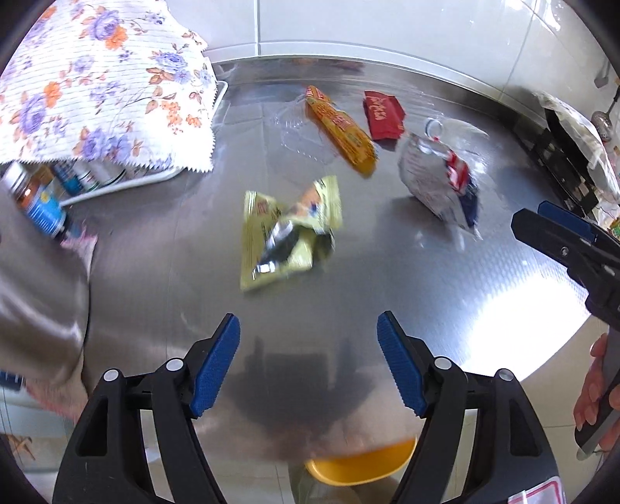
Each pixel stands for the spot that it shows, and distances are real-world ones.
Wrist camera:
1. I'd like to know the distance between point (116, 238) and point (367, 405).
Roughly 267 millimetres
2. How far off is point (367, 405) from whoever took this picture?
Roughly 135 millimetres
3. Looking at this photo, what's the depth of point (376, 399)?
Roughly 137 millimetres
4. Which would the camera see as farther away: point (323, 382) or point (233, 174)?
Point (233, 174)
5. How much extra distance from the camera does point (258, 142) have compared with point (116, 238)?
Roughly 68 millimetres
6. Point (197, 378) is less than 100 millimetres from camera, true? Yes or no?
Yes
7. Report the point-to-point distance between point (376, 399) and point (258, 142).
Roughly 276 millimetres
